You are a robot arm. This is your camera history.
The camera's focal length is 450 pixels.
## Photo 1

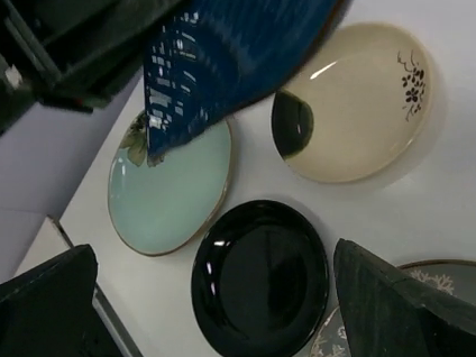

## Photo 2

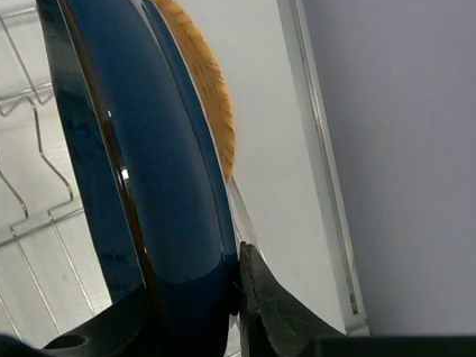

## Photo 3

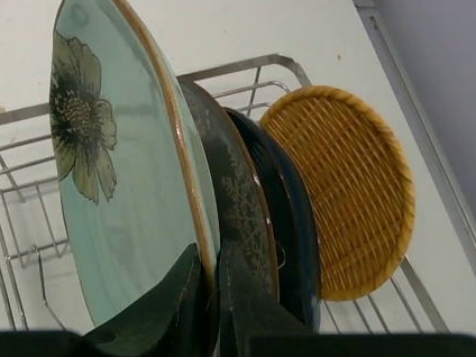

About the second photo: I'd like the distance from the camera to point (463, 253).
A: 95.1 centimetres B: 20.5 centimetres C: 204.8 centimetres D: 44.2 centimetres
D
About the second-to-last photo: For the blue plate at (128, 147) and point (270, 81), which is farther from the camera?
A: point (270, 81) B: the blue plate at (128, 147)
A
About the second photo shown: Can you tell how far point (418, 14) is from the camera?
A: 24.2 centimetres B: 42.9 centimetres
B
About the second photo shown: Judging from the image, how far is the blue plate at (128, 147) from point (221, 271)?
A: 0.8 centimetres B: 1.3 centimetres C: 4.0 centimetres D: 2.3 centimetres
C
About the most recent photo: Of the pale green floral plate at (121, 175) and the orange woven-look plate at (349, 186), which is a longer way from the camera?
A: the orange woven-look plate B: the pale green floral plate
A
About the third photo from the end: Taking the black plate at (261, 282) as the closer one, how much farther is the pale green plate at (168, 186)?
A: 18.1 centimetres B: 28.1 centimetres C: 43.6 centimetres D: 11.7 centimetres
D
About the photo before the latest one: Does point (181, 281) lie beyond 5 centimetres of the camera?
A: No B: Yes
B
